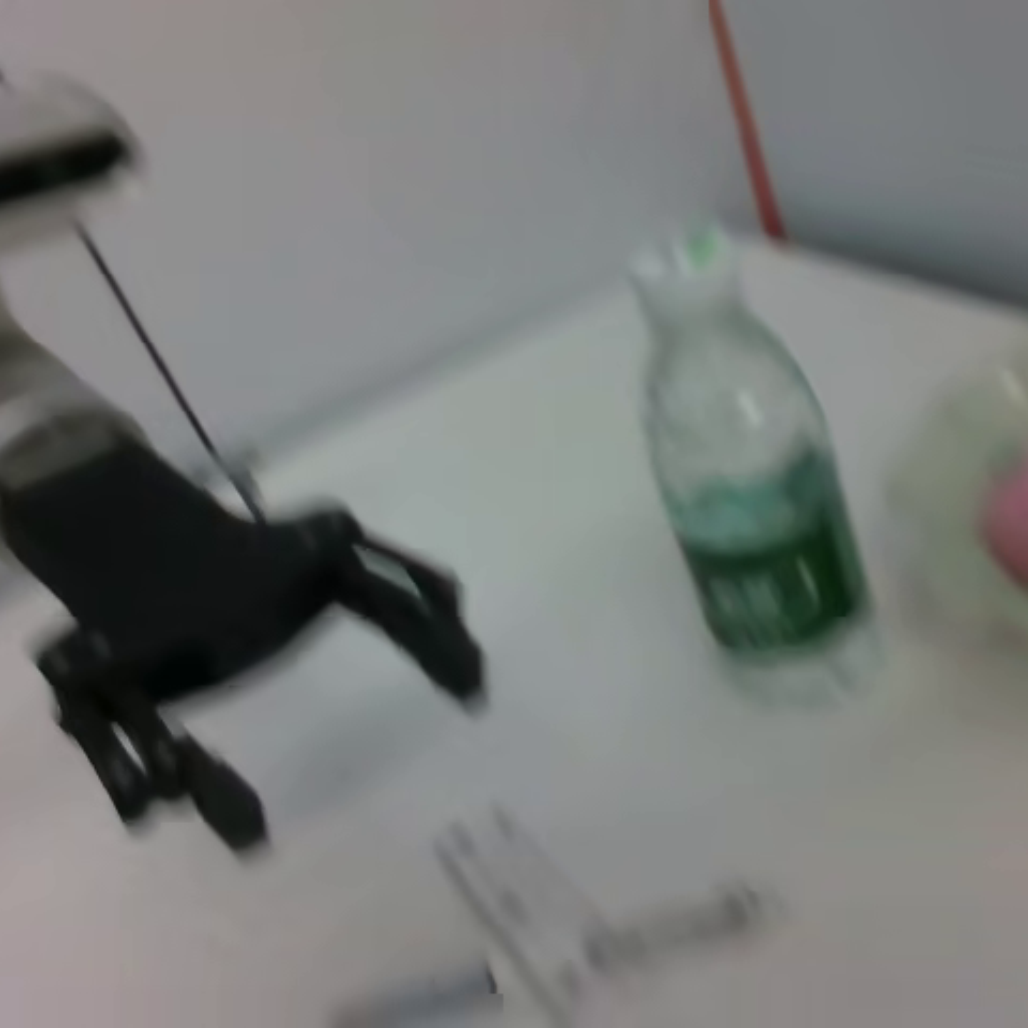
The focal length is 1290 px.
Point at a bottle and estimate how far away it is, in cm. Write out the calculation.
Pixel: (739, 450)
Endpoints: (662, 497), (829, 444)
Apparent size = √((829 - 662)² + (497 - 444)²) = 175 px
True size ≈ 5.6 cm
Depth = focal length × true size / apparent size = 1290 × 5.6 / 175 = 41.3 cm
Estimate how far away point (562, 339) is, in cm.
82.0
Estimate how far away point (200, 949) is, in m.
0.463
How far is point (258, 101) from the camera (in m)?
0.741
